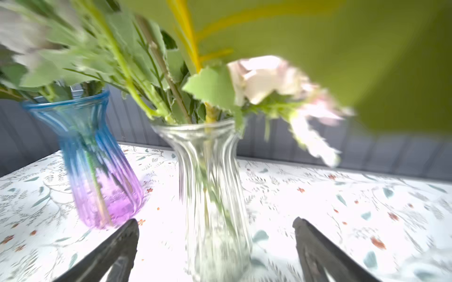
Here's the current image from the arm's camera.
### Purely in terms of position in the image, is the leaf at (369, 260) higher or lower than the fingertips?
In the image, the leaf at (369, 260) appears lower than the fingertips.

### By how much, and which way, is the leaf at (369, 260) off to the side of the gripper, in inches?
To line the gripper up with the leaf at (369, 260), it needs to move 8.4 inches right.

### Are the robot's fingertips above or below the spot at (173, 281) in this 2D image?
In the 2D image, the robot's fingertips are above the spot at (173, 281).

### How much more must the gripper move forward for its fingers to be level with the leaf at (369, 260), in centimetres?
The leaf at (369, 260) lies ahead of the gripper tips, along the gripper axis, by 6.0 centimetres.

